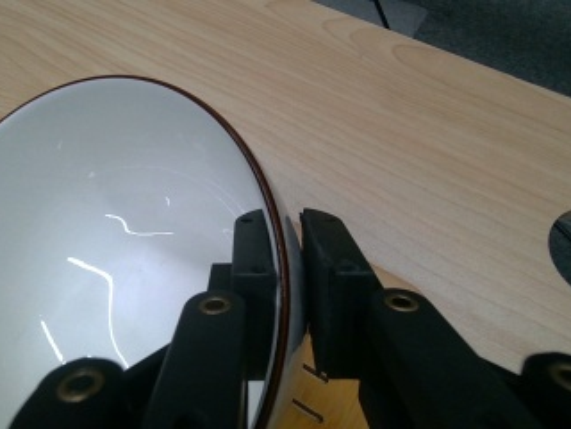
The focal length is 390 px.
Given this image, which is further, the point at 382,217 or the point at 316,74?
the point at 316,74

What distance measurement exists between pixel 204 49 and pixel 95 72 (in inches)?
2.84

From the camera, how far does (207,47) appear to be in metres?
0.25

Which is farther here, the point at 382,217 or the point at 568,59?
the point at 568,59

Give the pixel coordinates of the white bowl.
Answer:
[91,276]

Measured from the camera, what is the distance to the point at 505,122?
0.746 feet

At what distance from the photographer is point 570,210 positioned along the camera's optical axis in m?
0.21

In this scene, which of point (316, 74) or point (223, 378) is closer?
point (223, 378)

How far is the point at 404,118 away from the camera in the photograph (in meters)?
0.23

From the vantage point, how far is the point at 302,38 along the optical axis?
0.827 ft

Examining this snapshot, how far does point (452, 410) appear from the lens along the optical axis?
0.161 ft

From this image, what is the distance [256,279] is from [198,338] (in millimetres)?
18

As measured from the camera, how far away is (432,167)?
0.713 feet

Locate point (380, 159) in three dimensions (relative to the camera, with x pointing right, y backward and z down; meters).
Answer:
(0.052, -0.219, -0.030)

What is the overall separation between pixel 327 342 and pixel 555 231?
188 millimetres

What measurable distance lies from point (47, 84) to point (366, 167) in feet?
0.68

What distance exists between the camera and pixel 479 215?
207 millimetres

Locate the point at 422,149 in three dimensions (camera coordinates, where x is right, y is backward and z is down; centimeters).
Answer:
(7.5, -22.1, -3.6)
